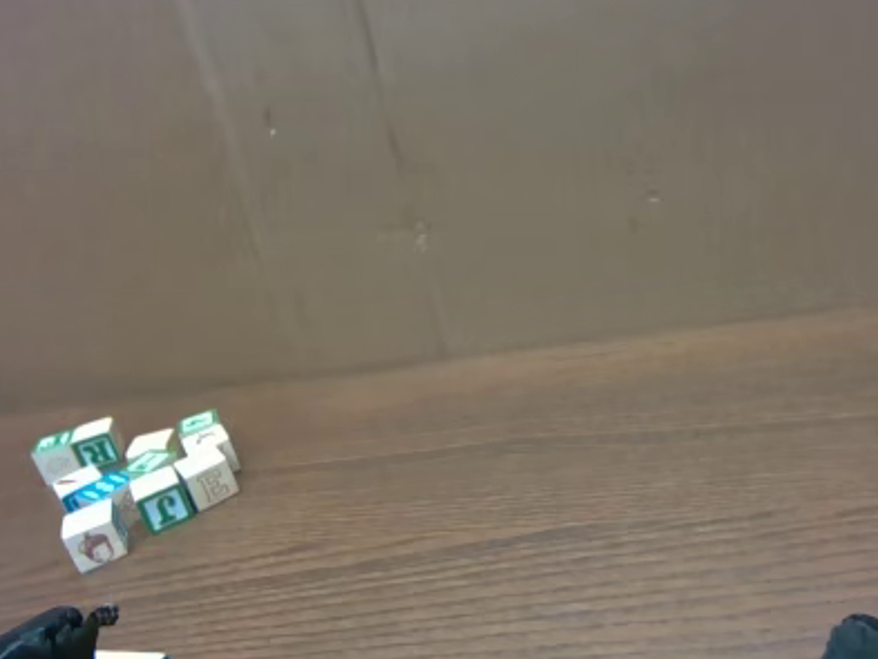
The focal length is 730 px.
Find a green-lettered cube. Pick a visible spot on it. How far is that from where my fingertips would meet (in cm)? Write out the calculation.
Where the fingertips would meet: at (476, 649), depth ≈ 9.5 cm
Green-lettered cube: at (159, 490), depth ≈ 48.1 cm
Forward = object depth - fingertip depth = 48.1 - 9.5 = 38.6 cm
Right of the fingertips ≈ -21.1 cm
Down from the fingertips ≈ 3.6 cm
Total distance = sqrt(forward^2 + right^2 + down^2) = sqrt(38.6^2 + (-21.1)^2 + 3.6^2) = 44.1 cm
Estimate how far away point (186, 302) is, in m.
0.685
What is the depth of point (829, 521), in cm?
36.5
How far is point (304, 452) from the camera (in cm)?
55.0
